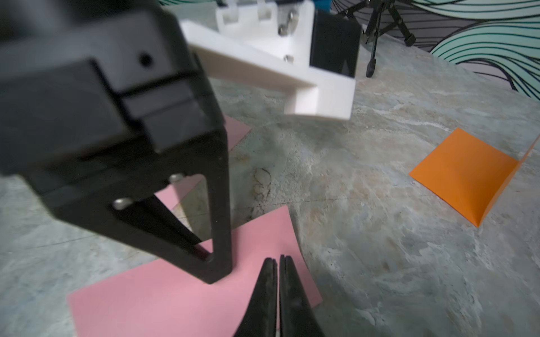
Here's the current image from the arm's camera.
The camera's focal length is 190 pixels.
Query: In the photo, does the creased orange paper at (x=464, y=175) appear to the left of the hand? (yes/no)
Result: No.
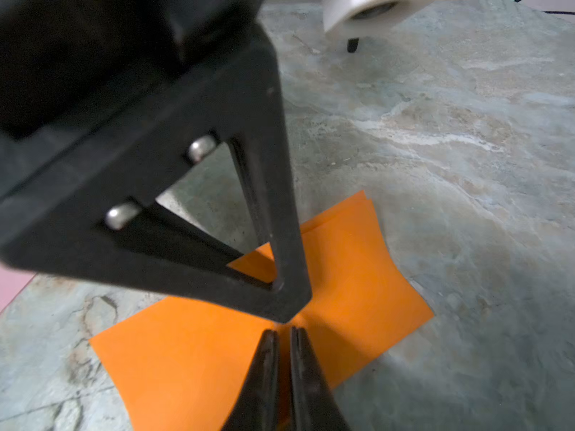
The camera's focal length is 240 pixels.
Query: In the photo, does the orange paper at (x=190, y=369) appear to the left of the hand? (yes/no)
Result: Yes.
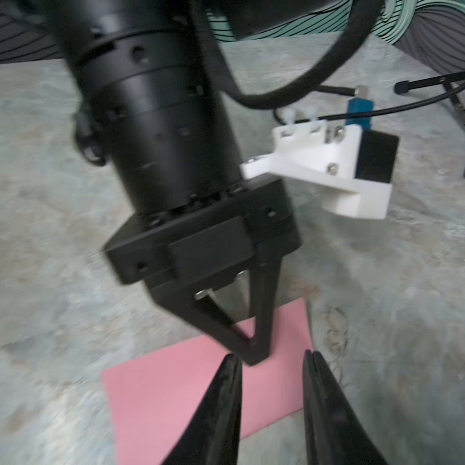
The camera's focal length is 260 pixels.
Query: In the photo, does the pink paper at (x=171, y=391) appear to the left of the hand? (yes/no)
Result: Yes.
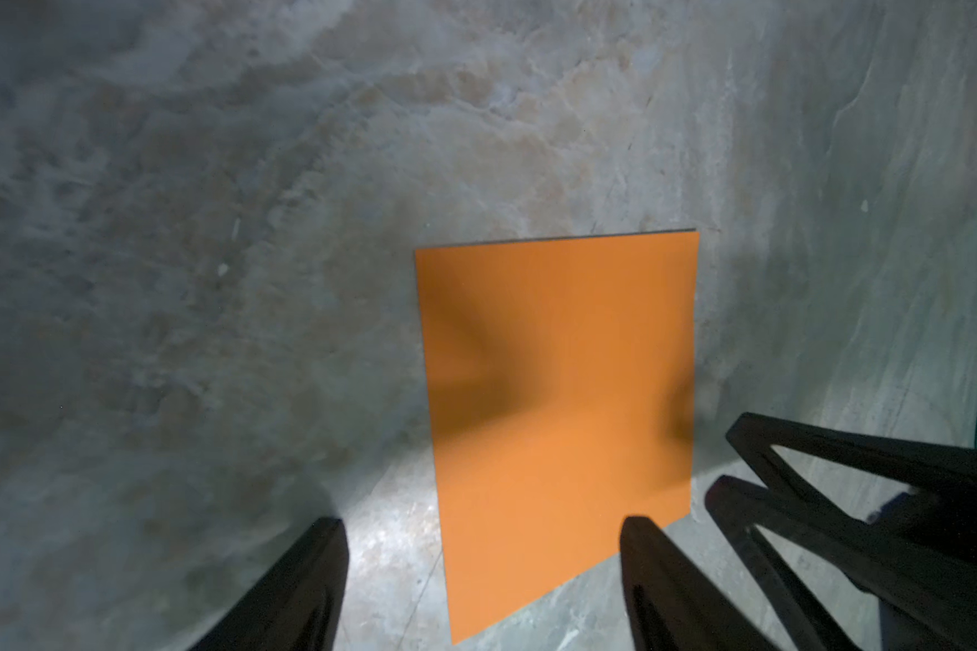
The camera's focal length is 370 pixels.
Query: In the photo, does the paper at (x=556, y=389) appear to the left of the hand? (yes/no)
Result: No.
